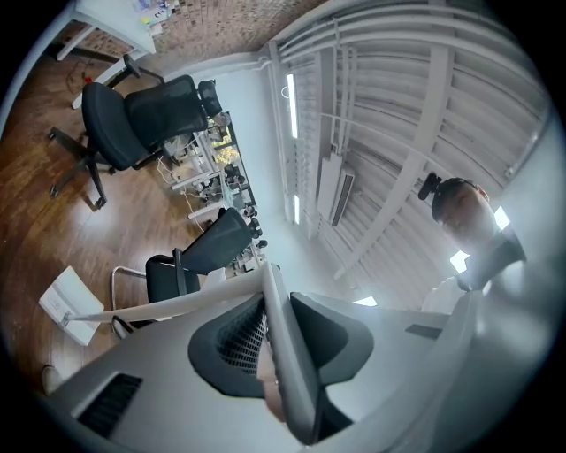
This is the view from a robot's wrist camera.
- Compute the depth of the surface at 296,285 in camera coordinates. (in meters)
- ~4.028 meters
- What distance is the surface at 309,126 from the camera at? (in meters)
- ~2.781 meters
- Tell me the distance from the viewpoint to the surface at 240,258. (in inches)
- ~150.0 inches
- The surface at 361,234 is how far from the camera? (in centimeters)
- ~267.1 centimeters
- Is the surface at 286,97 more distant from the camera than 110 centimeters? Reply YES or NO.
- YES
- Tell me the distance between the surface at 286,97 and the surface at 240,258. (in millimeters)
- ~4334 millimeters
